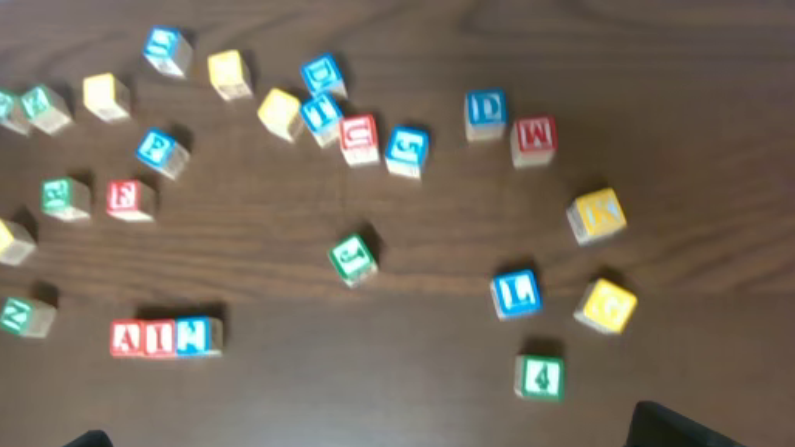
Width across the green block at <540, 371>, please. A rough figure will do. About 0.03 m.
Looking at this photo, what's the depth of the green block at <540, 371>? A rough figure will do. About 0.38 m.
